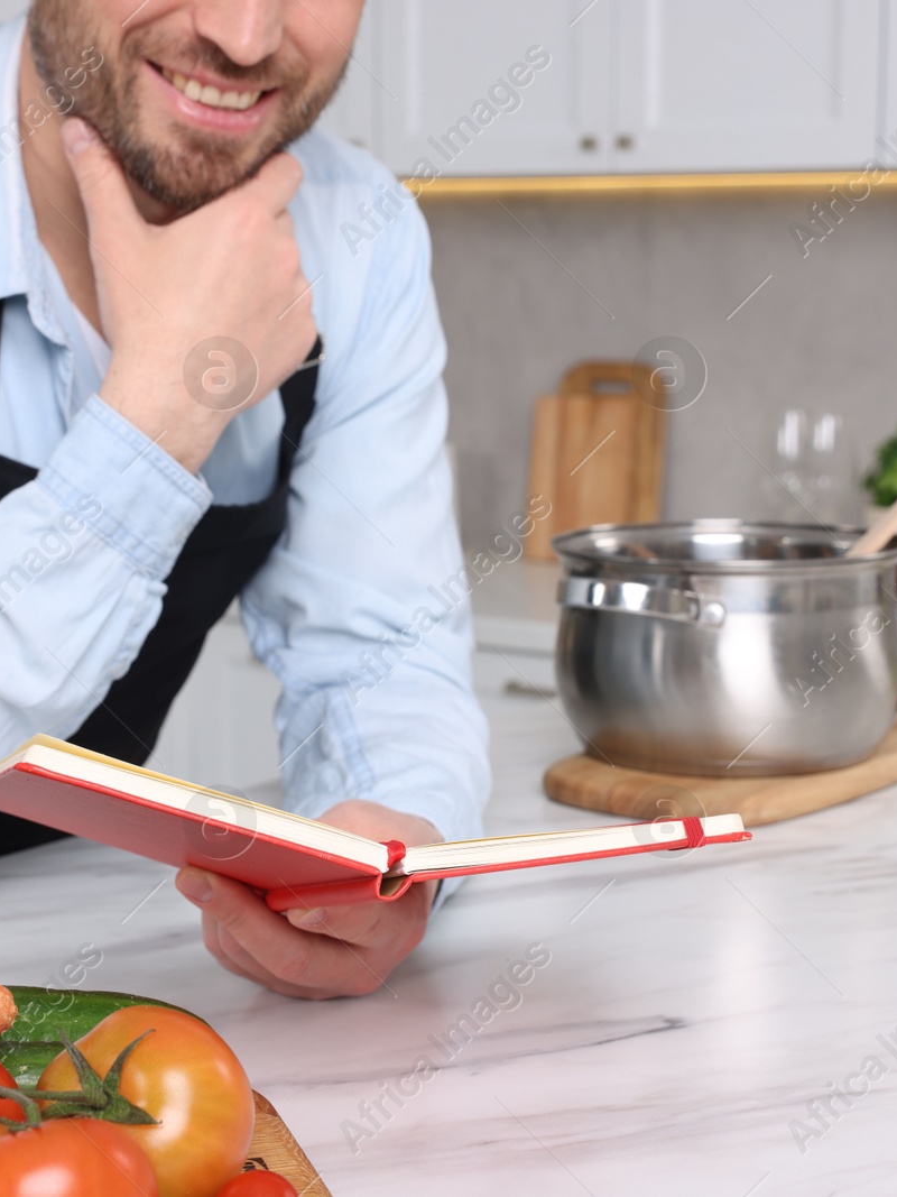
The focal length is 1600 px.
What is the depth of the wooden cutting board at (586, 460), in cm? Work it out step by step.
Edges: (566, 372), (553, 559)
Physical size ≈ 32.3 cm
Size in the image = √((566 - 553)² + (559 - 372)²) = 187 px
Distance from the camera = focal length × physical size / size in the image = 1600 × 32.3 / 187 = 276.4 cm
